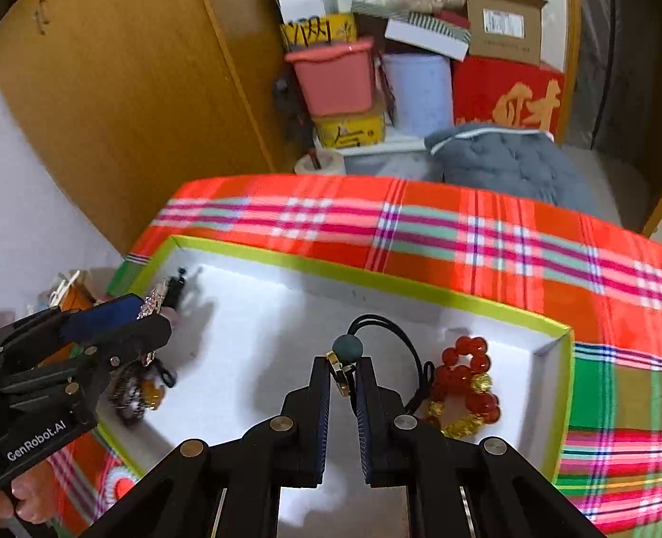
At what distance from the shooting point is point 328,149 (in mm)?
785

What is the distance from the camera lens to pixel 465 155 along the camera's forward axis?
0.591m

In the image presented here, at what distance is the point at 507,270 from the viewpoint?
0.545 feet

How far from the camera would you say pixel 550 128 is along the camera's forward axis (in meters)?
0.701

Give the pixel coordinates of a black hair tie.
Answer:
(379,329)

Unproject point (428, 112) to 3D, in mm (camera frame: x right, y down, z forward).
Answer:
(271, -454, 714)

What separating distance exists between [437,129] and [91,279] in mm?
1174

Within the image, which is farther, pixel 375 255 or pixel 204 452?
pixel 375 255

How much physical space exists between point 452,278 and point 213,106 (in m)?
0.568

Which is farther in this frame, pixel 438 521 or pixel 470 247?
pixel 470 247

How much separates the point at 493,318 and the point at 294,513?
142 mm

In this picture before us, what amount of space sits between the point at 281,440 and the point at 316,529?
3.49 inches

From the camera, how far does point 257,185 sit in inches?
10.91

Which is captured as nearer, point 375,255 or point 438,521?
point 438,521

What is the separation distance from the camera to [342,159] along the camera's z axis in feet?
2.464

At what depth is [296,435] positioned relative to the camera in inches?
2.74

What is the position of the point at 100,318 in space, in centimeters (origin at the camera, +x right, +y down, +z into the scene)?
(-14.1, 2.6, 13.4)

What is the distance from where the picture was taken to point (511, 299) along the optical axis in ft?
0.507
